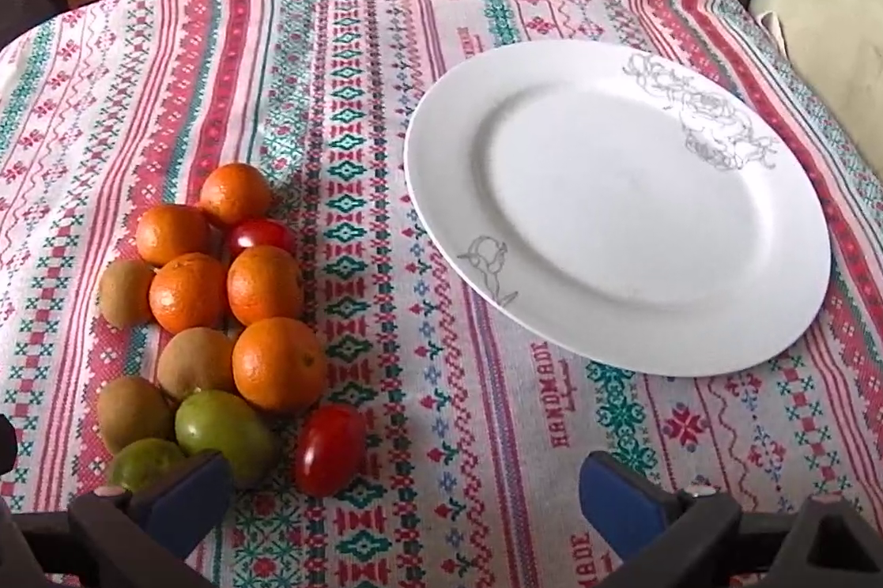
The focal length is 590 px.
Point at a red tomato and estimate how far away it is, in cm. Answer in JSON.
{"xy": [330, 448], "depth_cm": 17.8}
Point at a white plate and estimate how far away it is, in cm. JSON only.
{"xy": [620, 207], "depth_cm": 24.4}
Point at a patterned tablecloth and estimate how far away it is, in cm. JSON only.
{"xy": [352, 49], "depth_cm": 30.3}
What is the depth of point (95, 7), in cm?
32.3
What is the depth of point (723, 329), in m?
0.203
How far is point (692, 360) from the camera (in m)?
0.194
